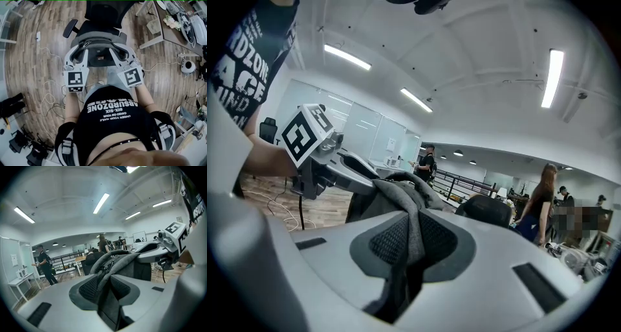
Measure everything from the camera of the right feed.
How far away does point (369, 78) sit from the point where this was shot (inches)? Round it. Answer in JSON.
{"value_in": 101}
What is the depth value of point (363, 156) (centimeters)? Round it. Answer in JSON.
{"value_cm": 314}
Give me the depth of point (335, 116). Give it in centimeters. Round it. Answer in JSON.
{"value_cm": 231}
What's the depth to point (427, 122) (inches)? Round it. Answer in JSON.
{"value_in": 185}
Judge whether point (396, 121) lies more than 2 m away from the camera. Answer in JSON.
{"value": true}
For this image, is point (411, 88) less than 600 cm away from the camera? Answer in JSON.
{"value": true}
